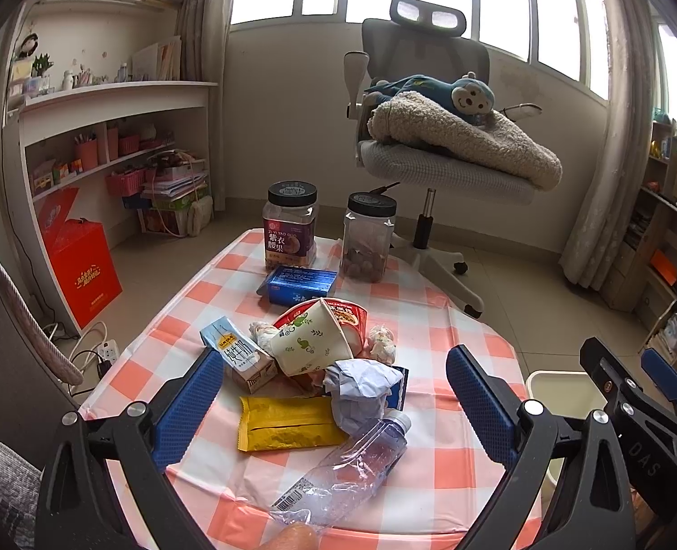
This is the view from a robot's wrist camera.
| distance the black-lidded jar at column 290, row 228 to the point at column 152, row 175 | 1008 millimetres |
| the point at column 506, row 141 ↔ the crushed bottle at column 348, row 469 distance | 720 millimetres |
